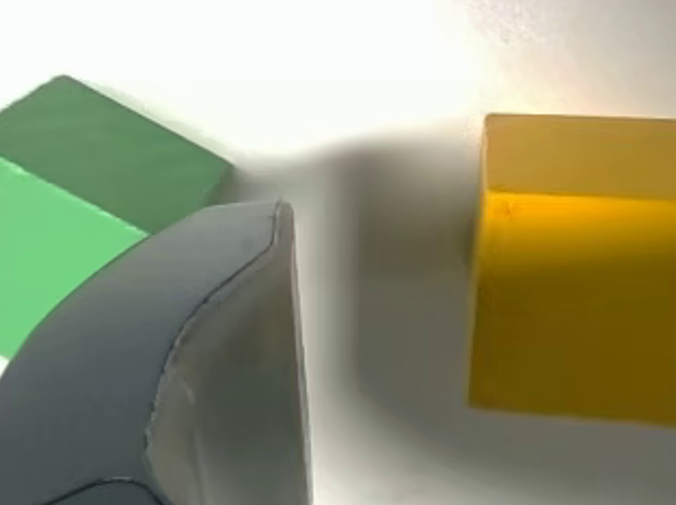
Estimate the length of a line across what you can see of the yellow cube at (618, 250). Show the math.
True span ~ 5.3 cm
Endpoints: (604, 417), (630, 120)
Span in pixels = sqrt((630 - 604)**2 + (417 - 120)**2) = 298 px
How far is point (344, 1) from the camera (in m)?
0.156
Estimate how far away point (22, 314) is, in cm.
15.4
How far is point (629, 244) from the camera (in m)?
0.125
